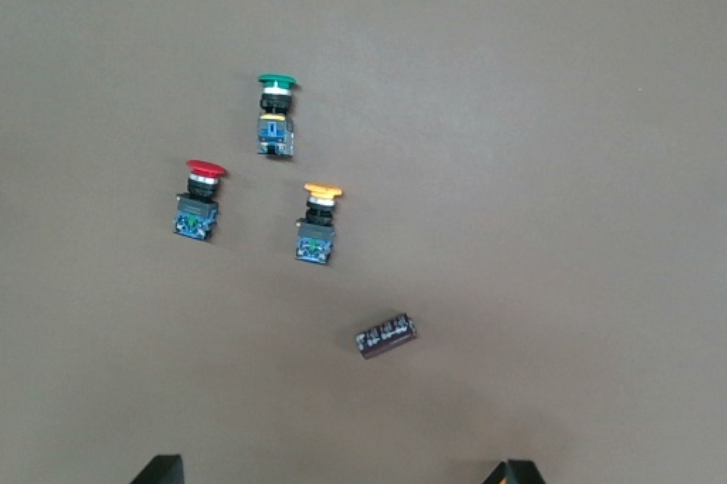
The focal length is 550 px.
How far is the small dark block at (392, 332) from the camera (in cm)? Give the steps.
Real span ~ 6.2 cm
Endpoints: (359, 347), (412, 324)
Span in the image = sqrt((412 - 359)**2 + (347 - 324)**2) = 58 px
Distance = focal length * real span / span in the image = 550 * 6.2 / 58 = 58.8 cm
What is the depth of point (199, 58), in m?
0.561
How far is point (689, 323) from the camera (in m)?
0.595
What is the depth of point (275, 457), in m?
0.633
